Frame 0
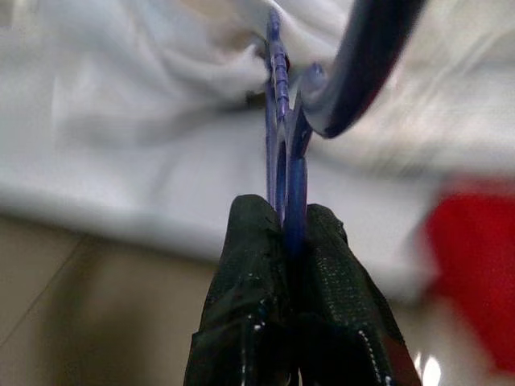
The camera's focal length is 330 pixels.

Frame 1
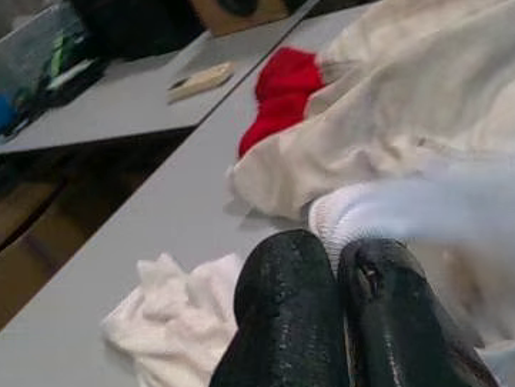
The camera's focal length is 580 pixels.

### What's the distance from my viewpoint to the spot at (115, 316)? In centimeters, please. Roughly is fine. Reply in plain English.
About 55 cm.

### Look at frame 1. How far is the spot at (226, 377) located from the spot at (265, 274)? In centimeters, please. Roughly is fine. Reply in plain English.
Just about 2 cm.

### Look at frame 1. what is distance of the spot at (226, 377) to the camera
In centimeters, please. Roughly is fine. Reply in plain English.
Around 7 cm.

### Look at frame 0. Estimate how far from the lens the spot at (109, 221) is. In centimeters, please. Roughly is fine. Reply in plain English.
Roughly 21 cm.

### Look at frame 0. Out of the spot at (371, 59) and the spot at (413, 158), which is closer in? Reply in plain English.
Closer: the spot at (371, 59)

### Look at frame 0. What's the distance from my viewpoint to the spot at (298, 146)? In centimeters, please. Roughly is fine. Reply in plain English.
About 7 cm from the camera.

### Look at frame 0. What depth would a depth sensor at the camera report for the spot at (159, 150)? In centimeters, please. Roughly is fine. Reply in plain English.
About 25 cm from the camera.

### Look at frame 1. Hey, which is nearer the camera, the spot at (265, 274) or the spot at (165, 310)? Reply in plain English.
The nearer one is the spot at (265, 274).

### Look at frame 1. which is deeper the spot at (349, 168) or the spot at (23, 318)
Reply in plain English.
The spot at (23, 318) is the more distant one.

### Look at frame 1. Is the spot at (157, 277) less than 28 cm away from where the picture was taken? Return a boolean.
false

